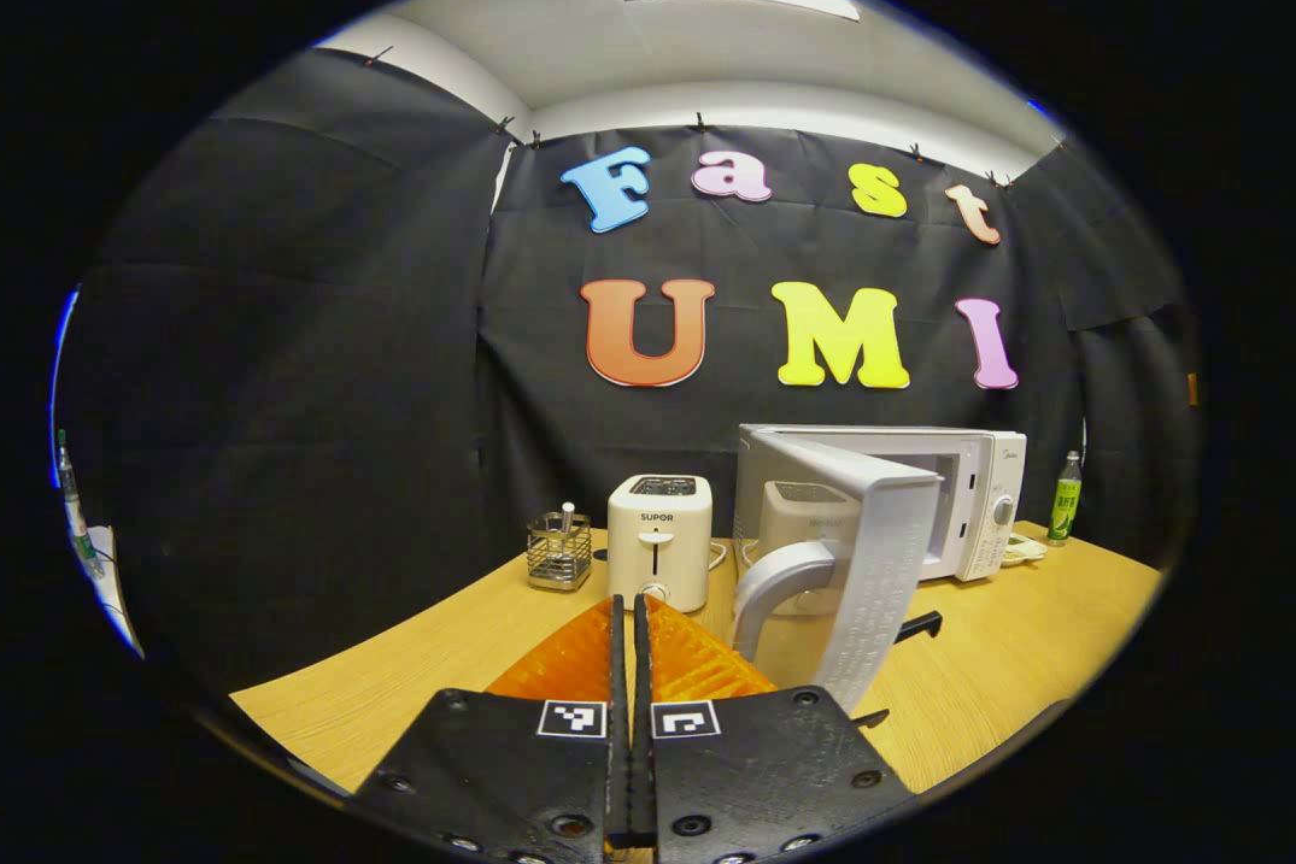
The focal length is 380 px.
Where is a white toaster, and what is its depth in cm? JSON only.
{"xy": [661, 504], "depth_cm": 39.9}
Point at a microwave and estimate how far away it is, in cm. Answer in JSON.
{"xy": [950, 450], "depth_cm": 35.8}
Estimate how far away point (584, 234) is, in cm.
83.5
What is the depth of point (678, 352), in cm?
80.6
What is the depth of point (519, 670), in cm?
8.6
